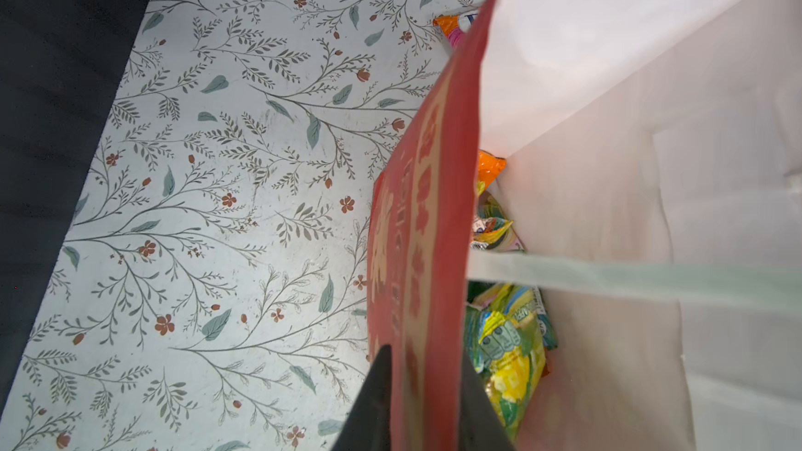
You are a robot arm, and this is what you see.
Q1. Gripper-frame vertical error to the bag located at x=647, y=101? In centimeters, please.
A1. You'd move 6.1cm up.

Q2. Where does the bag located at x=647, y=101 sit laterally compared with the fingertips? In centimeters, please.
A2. It comes to 9.0cm right.

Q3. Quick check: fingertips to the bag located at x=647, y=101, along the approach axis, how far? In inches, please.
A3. I'd say 2.4in.

